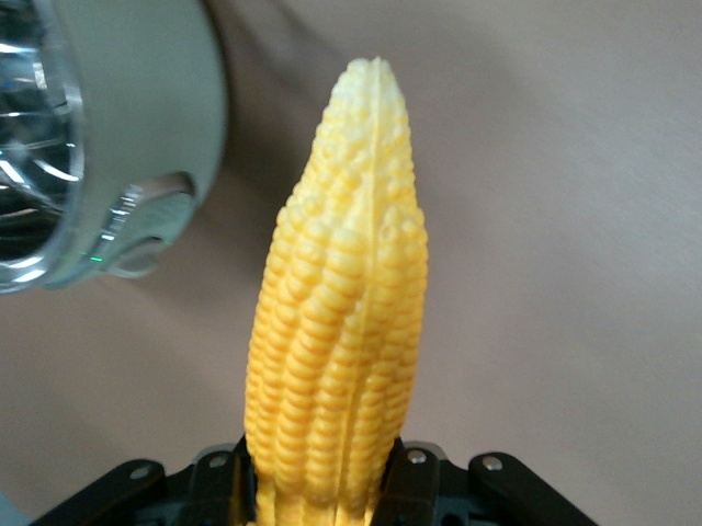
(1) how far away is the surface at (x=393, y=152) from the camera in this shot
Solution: About 92 millimeters
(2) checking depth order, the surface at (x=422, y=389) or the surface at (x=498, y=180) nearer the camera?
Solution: The surface at (x=498, y=180)
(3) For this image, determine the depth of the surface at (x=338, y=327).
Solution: About 92 millimeters
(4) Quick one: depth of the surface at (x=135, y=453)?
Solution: About 508 millimeters
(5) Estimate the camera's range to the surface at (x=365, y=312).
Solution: About 91 millimeters
